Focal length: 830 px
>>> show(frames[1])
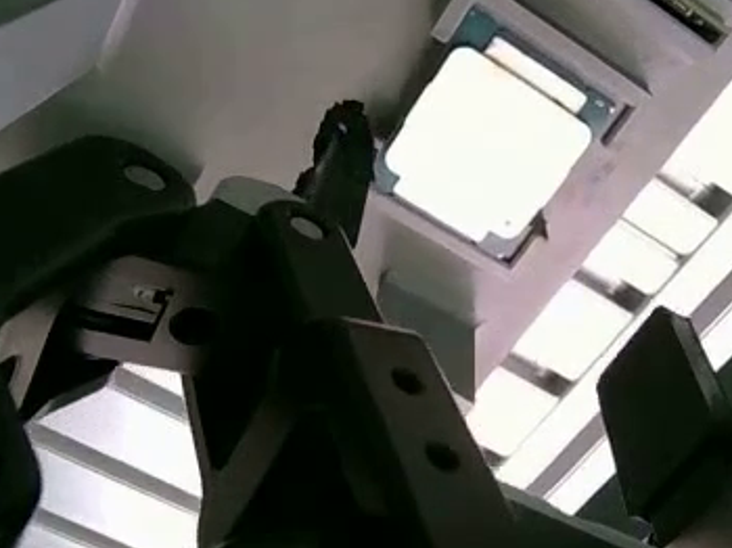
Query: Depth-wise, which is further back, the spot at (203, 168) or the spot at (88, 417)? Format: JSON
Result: {"answer": "spot at (88, 417)"}
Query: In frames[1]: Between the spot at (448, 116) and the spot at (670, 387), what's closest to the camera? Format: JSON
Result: {"answer": "spot at (670, 387)"}
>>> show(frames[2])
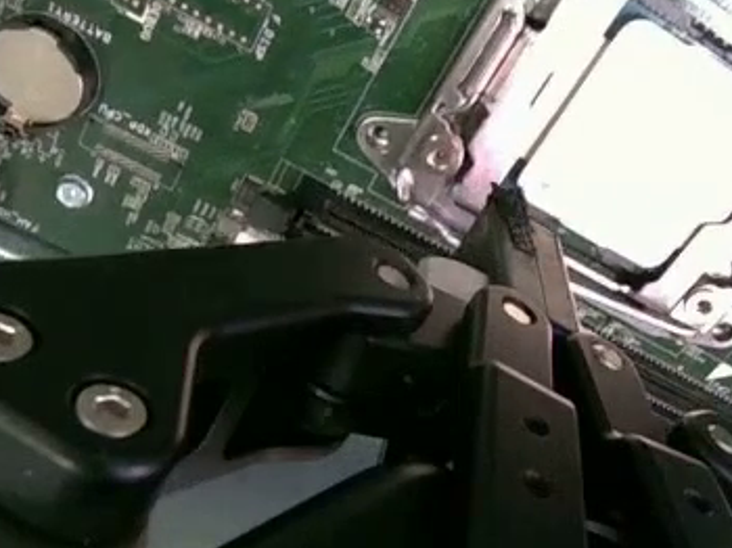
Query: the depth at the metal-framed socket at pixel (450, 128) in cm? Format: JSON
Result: {"answer_cm": 17.0}
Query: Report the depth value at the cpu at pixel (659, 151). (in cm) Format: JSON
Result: {"answer_cm": 16.5}
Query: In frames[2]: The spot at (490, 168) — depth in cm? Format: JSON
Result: {"answer_cm": 17.2}
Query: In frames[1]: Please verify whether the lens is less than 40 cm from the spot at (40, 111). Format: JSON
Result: {"answer": true}
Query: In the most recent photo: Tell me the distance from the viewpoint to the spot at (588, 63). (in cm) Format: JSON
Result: {"answer_cm": 15.8}
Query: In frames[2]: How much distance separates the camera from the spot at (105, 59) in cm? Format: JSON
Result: {"answer_cm": 17.8}
